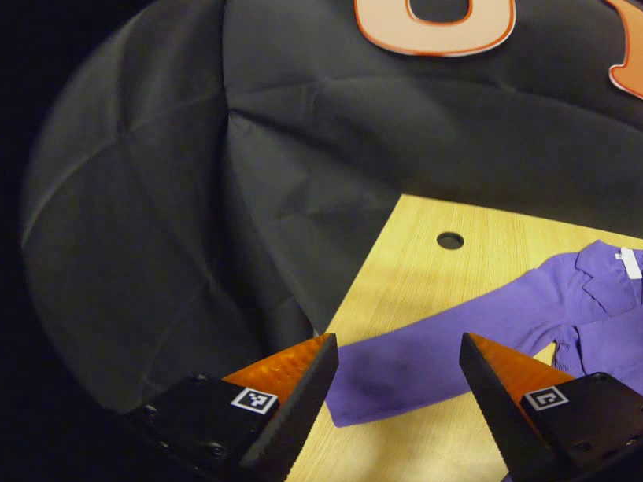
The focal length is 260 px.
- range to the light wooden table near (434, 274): 364 millimeters.
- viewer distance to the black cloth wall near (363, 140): 528 millimeters.
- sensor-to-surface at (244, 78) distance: 502 millimeters.
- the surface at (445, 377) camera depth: 232 millimeters.
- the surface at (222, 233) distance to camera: 674 millimeters.
